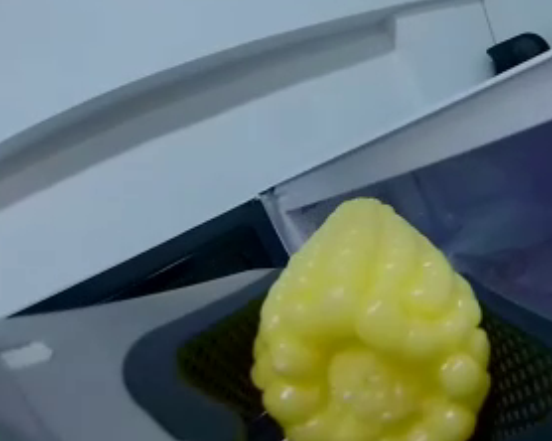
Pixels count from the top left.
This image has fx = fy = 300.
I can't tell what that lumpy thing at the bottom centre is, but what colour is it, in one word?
Yellow

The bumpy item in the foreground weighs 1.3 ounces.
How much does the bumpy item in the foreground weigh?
It weighs 1.3 ounces.

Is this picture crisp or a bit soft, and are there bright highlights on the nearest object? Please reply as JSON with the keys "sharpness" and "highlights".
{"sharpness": "soft", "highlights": true}

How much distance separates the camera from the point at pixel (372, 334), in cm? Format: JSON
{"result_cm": 7.0}

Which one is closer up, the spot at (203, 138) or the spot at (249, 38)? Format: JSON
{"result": "spot at (249, 38)"}

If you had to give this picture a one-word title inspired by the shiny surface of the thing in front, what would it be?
Glossy

